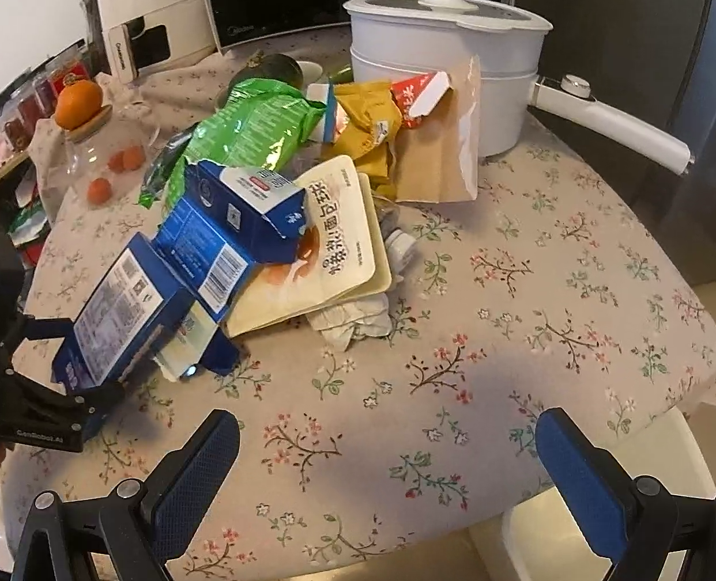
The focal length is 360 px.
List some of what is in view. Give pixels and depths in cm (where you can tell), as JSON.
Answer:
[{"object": "floral desk", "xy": [502, 309], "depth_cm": 26.4}, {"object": "glass jar", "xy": [99, 159]}, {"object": "green bag", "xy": [249, 130], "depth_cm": 26.1}]

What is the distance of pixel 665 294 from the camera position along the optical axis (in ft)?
0.829

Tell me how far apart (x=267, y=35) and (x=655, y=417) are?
0.661m

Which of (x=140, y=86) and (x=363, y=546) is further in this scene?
(x=140, y=86)

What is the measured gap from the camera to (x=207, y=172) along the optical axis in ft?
0.804

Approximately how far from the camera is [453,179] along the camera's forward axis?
26.7cm

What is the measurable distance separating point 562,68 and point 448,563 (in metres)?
0.899

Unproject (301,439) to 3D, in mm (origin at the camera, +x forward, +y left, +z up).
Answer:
(221, 39, -99)

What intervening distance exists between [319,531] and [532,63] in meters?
0.457

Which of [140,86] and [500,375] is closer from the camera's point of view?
[500,375]

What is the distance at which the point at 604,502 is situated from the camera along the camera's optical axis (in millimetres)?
55

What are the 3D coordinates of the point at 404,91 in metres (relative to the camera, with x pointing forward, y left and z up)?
(0.296, -0.040, 0.189)

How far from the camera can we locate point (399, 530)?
0.585 feet

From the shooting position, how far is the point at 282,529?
18.4 cm

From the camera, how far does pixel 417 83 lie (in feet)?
0.934

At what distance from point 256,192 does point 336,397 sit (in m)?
0.150

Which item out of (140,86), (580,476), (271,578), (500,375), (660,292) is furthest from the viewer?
(140,86)

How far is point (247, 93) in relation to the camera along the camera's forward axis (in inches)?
11.35
